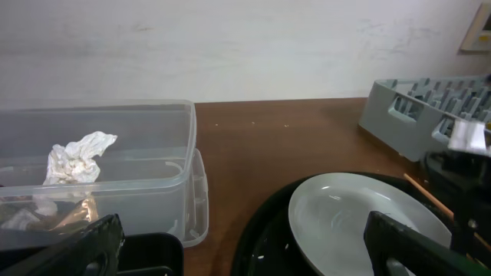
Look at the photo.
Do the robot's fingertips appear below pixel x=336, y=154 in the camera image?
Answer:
yes
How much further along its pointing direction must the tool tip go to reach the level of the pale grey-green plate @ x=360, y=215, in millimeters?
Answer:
178 mm
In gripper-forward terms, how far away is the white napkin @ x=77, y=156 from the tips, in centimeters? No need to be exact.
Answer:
21 cm
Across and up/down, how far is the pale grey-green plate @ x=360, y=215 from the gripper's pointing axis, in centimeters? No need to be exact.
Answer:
right by 15 cm, then down by 16 cm
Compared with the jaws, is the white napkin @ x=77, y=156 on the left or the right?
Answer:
left
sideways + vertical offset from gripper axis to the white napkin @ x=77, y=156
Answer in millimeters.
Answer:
left by 220 mm, then down by 90 mm
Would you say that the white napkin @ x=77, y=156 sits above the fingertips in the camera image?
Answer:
yes
